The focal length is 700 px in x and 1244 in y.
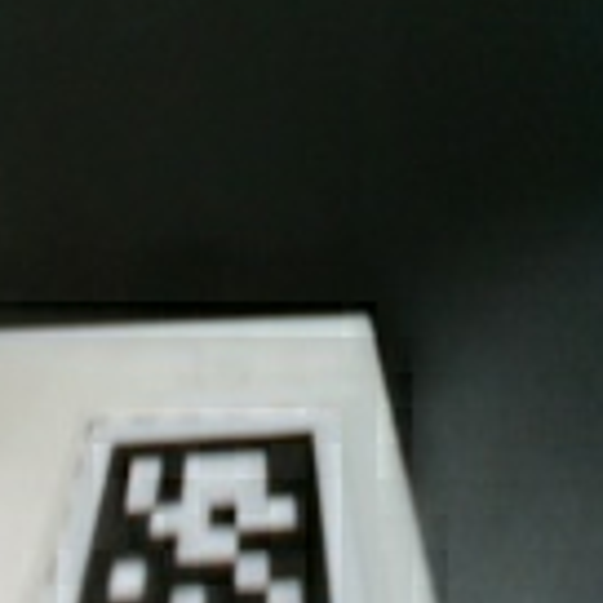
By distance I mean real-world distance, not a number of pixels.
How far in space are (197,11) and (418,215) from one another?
0.034m

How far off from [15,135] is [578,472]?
3.30 inches

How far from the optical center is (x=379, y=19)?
0.303 ft

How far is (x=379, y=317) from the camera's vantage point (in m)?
0.098

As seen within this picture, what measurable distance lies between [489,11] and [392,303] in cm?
2.5

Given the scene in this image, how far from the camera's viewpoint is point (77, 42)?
9.2cm

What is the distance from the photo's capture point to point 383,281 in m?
0.097

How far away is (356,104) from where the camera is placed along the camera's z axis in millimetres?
94

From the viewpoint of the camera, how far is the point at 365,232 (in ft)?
0.316

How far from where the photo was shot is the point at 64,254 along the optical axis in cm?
9.7

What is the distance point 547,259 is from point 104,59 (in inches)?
2.47

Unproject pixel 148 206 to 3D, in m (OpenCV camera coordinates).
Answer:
(-0.021, -0.007, 0.096)

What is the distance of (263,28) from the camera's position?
0.092 meters

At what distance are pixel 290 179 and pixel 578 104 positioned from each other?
39mm

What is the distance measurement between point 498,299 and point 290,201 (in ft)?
0.099

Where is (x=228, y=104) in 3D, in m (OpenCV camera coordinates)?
(-0.010, -0.015, 0.094)

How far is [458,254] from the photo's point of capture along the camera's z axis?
9.7 centimetres

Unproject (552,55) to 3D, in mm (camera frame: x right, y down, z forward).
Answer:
(33, -18, 93)
